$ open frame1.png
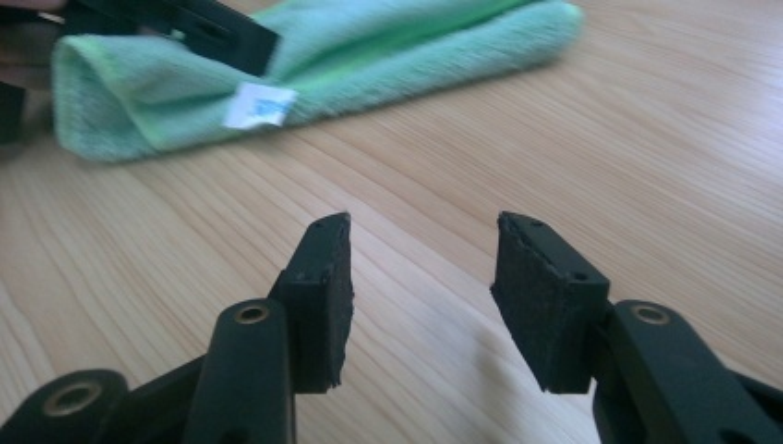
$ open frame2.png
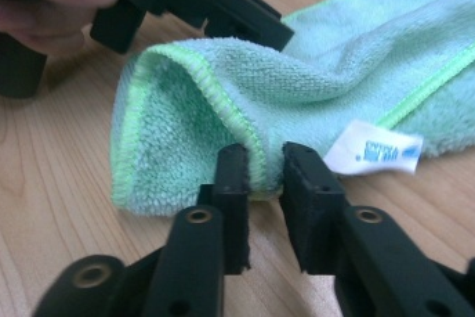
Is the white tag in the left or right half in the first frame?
left
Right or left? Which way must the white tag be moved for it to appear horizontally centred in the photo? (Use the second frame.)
left
